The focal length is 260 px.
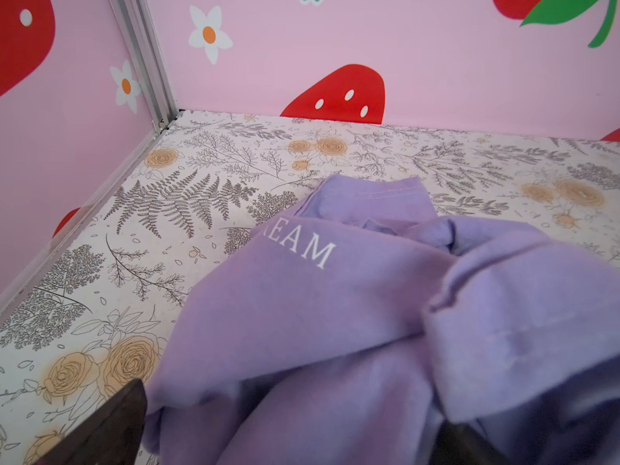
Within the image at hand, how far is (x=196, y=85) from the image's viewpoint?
372 mm

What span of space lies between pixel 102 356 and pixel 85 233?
0.433ft

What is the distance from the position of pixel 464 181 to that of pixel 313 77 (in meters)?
0.23

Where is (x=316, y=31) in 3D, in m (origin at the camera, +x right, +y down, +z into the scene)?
(0.006, -0.230, 0.330)

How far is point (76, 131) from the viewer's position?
0.28 m

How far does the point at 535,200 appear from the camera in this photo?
0.974 ft

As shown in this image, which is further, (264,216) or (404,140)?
(404,140)

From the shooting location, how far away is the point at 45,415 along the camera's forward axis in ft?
0.45

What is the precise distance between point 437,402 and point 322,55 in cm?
37.4

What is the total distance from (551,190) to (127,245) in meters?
0.43

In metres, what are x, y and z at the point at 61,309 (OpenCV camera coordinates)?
(-0.196, 0.057, 0.180)

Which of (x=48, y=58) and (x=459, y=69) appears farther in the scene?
(x=459, y=69)

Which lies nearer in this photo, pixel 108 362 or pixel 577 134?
pixel 108 362

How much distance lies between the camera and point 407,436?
2.72 inches

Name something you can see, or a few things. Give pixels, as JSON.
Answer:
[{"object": "cloth", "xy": [317, 321]}]

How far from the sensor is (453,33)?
1.086ft

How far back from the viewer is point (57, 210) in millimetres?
262

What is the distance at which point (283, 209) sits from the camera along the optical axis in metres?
0.27
